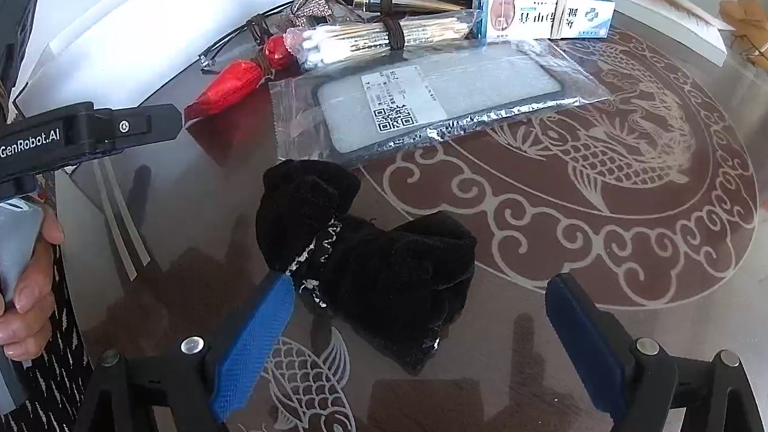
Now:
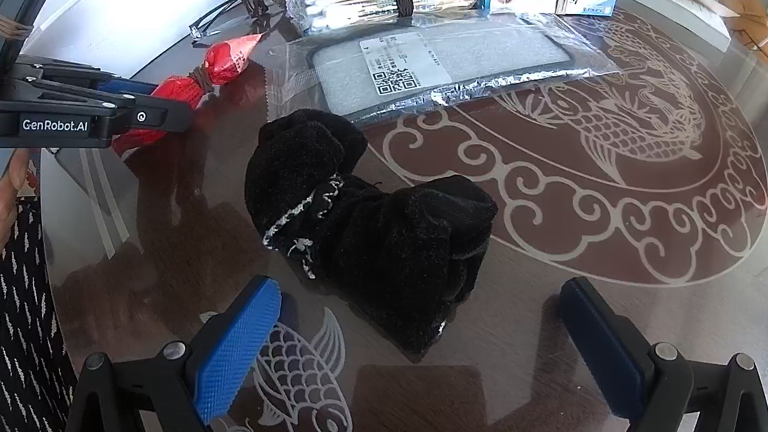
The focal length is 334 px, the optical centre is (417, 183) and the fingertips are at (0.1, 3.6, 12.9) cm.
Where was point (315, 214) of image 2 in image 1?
[318, 258]
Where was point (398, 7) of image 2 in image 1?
[389, 41]
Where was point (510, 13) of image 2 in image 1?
[505, 42]
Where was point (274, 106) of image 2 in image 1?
[283, 142]
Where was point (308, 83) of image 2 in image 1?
[313, 120]
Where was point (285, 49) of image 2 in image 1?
[291, 84]
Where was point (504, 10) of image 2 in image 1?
[500, 38]
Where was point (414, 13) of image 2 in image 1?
[406, 46]
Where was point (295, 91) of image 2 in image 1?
[302, 128]
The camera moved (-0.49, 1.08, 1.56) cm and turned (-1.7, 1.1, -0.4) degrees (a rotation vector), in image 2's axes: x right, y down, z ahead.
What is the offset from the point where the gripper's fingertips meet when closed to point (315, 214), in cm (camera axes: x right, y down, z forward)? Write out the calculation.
Same point in image 1: (318, 258)
Lens distortion: too large to triangulate
Estimated depth: about 9.9 cm
Right of the camera = (x - centre x) * depth / focal length = (315 - 417) * 9.9 / 334 = -3.0 cm
Down from the camera = (y - centre y) * depth / focal length = (214 - 183) * 9.9 / 334 = 0.9 cm
Offset = (right, down, depth) - fingertips = (-3.0, 0.9, 9.9) - (0.1, 3.6, 12.9) = (-3.1, -2.7, -3.0) cm
Between the fingers? no
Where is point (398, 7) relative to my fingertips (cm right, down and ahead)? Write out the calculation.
Same point in image 1: (389, 41)
Lens distortion: too large to triangulate
Estimated depth: about 20.4 cm
Right of the camera: about -1.3 cm
Down from the camera: about -12.0 cm
Offset = (right, down, depth) - fingertips = (-1.3, -12.0, 20.4) - (0.1, 3.6, 12.9) = (-1.4, -15.6, 7.5) cm
Between the fingers? no
